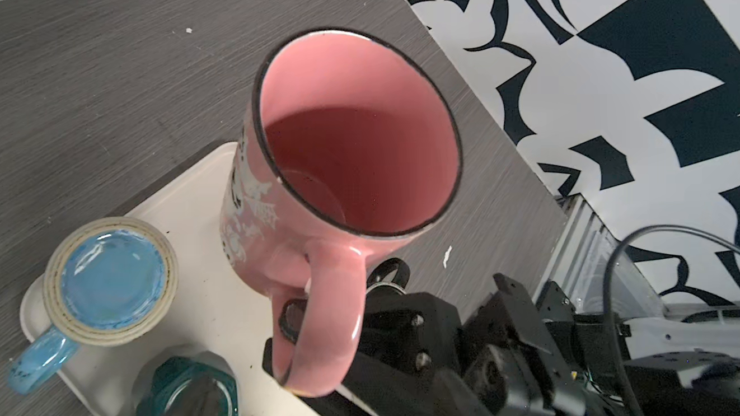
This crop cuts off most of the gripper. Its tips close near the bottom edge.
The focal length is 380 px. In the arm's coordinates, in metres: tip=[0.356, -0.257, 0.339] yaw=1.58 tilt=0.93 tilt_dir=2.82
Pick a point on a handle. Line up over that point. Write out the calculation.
Handle: at (329, 309)
Going straight down, the gripper lands at: (274, 388)
Offset right in the picture ≈ 0.010 m
Offset up in the picture ≈ 0.022 m
Picture right, in the arm's axes = (cos(yaw), sin(yaw)) = (cos(1.58), sin(1.58)) = (-0.009, 1.000)
Picture up, in the arm's axes = (-sin(yaw), cos(yaw)) = (-1.000, -0.009)
Move = offset right × picture right + offset up × picture up = 0.010 × (-0.009, 1.000) + 0.022 × (-1.000, -0.009) = (-0.022, 0.010) m
Target = tip + move = (0.356, -0.257) + (-0.022, 0.010) = (0.334, -0.247) m
Distance to move = √((-0.022)² + 0.010²) = 0.024 m
Lined up to begin with (within 0.02 m)? 0.024 ≥ 0.02, so no
